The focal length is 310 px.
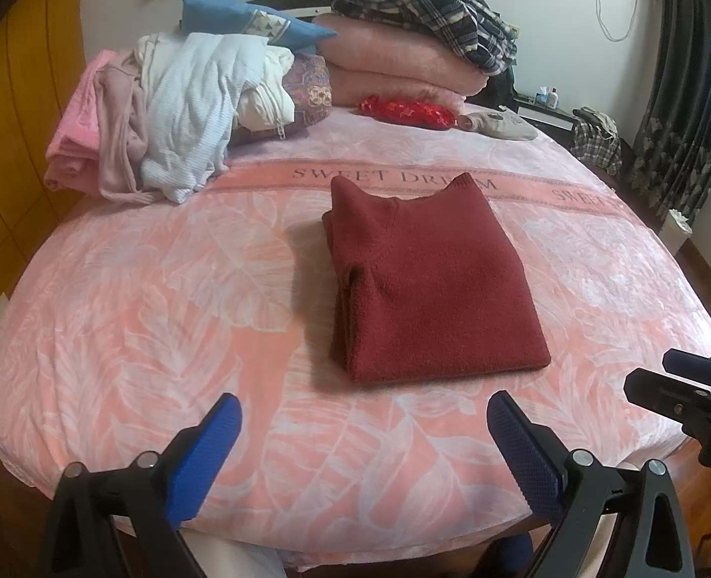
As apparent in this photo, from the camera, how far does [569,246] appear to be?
44.4cm

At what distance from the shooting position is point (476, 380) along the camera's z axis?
0.960ft

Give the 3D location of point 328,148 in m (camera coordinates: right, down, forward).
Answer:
(-0.066, -0.331, 0.669)

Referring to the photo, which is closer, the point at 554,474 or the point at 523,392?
the point at 554,474

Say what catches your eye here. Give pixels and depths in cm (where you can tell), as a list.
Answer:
- pink leaf-print bed cover (140,316): 33.9 cm
- dark red sweater (429,286): 31.3 cm
- blue pillow (245,21)
- red pouch (409,111): 80.5 cm

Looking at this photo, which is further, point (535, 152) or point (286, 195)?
point (535, 152)

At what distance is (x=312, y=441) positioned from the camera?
0.248m

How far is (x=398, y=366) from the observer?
0.269 metres

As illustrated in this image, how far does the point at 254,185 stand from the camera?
21.82 inches

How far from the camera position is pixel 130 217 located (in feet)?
1.675

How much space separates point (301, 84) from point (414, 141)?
323 mm

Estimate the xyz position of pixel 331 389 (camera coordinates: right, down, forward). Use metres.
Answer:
(-0.024, 0.098, 0.288)

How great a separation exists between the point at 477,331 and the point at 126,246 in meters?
0.577

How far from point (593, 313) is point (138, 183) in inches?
34.82

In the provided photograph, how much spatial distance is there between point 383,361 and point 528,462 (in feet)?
0.652

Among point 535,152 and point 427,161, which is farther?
point 535,152

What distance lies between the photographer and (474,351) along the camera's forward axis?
0.282m

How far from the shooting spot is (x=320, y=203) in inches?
19.75
